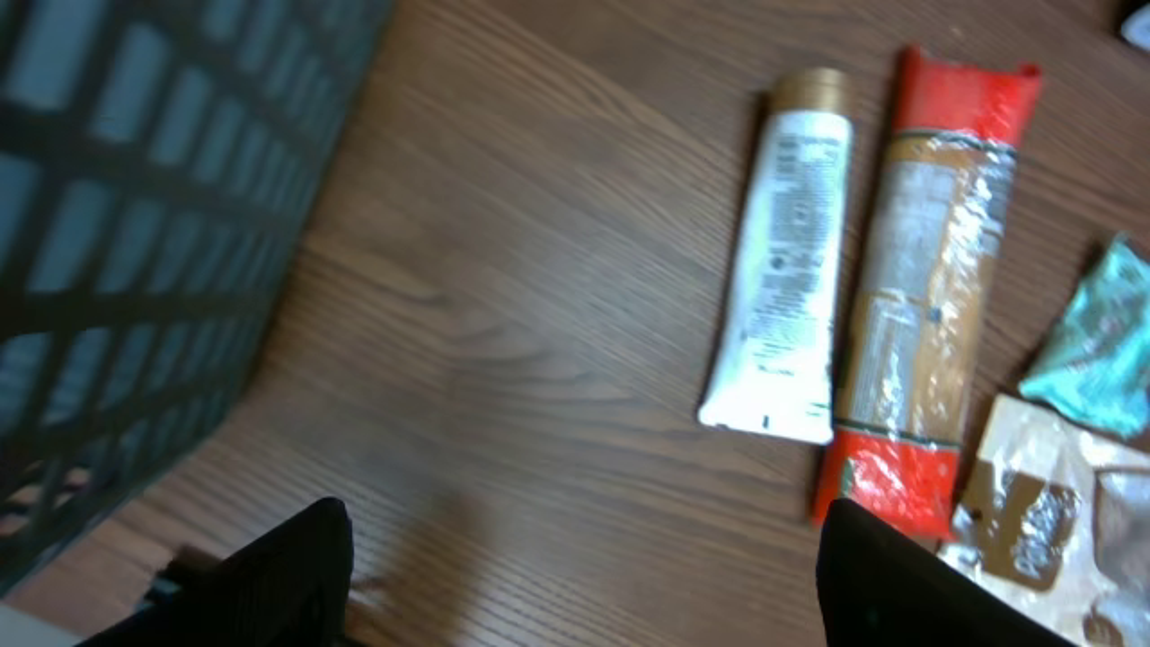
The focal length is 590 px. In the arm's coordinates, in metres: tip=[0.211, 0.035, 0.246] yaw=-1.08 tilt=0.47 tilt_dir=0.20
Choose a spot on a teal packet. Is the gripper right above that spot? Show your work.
Teal packet: pixel (1088, 378)
Going straight down, the gripper lands at: (512, 377)
Error right in the image ≈ 0.361 m
Error up in the image ≈ 0.003 m
Image right, in the arm's axes = (cos(yaw), sin(yaw)) = (cos(-1.08), sin(-1.08)) = (0.471, -0.882)
Image up, in the arm's axes = (-sin(yaw), cos(yaw)) = (0.882, 0.471)
Move = error right × image right + error up × image up = 0.361 × (0.471, -0.882) + 0.003 × (0.882, 0.471) = (0.173, -0.317) m
New position = tip + move = (0.211, 0.035) + (0.173, -0.317) = (0.384, -0.282) m
Distance to move = √(0.173² + (-0.317)²) = 0.361 m
Lined up (within 0.02 m)? 0.361 ≥ 0.02, so no
